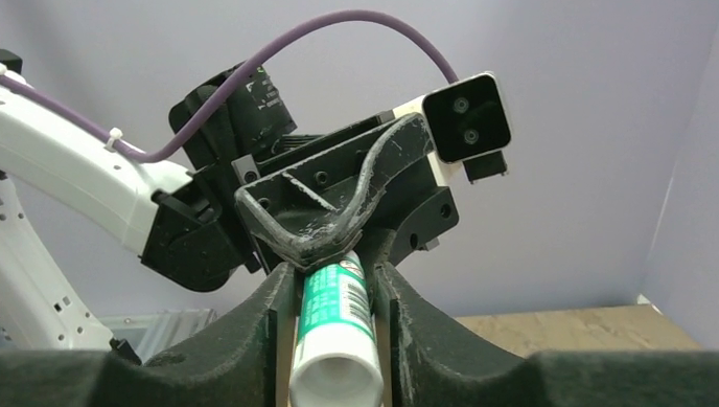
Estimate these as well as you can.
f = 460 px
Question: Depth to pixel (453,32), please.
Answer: Its depth is about 62.0 cm.

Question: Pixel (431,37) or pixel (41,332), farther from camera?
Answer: The more distant is pixel (431,37).

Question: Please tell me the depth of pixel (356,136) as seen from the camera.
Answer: About 22.2 cm from the camera.

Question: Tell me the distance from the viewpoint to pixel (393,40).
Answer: I'd say 61.9 cm.

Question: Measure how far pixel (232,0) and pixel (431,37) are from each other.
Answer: Roughly 26.3 cm.

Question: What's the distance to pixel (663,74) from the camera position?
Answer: Estimated at 66.4 cm.

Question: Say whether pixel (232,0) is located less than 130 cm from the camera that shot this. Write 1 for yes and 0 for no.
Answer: 1

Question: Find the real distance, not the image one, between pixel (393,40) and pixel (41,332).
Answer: Straight line: 52.2 cm.

